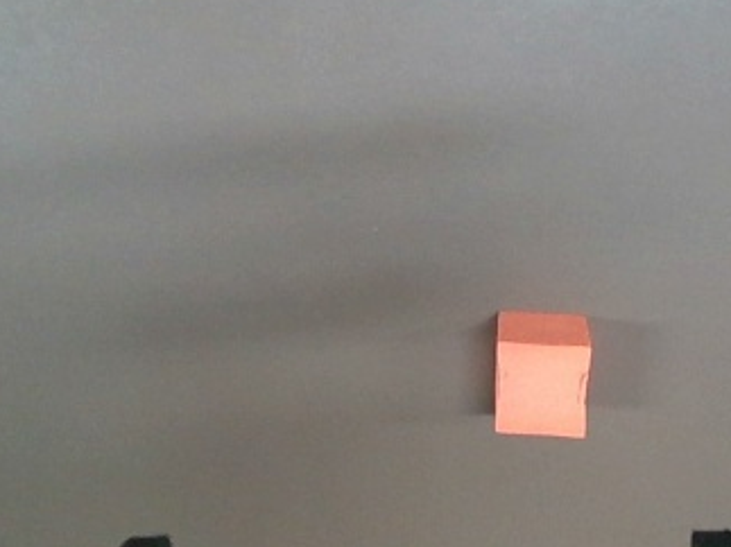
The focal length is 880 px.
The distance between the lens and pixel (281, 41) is 58.0 cm.
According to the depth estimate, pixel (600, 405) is 61.7 cm from the camera.
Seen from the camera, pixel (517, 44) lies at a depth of 55.4 cm.
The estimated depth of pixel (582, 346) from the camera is 54.4 cm.
